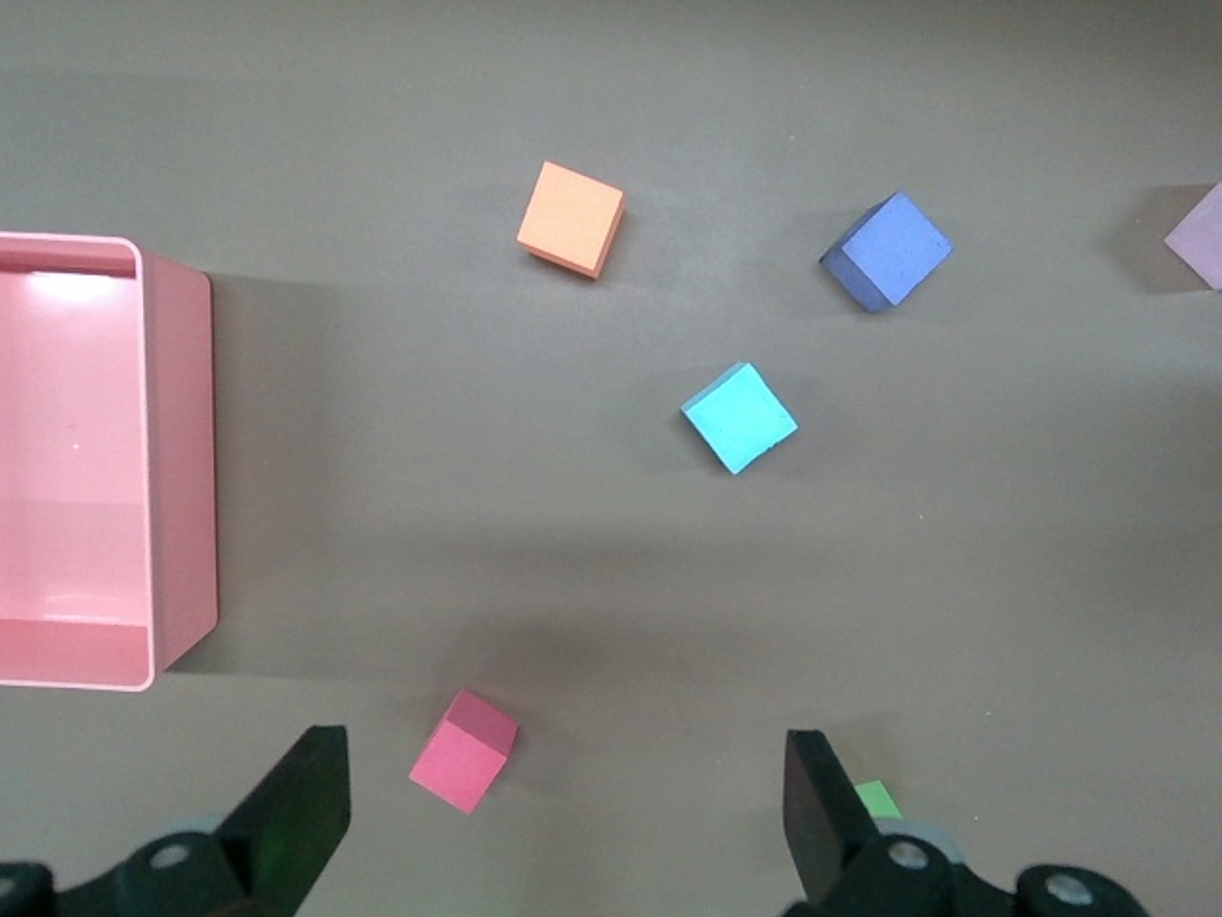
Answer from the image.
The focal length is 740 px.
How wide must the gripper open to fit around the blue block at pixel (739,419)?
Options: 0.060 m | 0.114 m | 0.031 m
0.060 m
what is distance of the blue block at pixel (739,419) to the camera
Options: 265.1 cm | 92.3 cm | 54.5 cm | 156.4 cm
54.5 cm
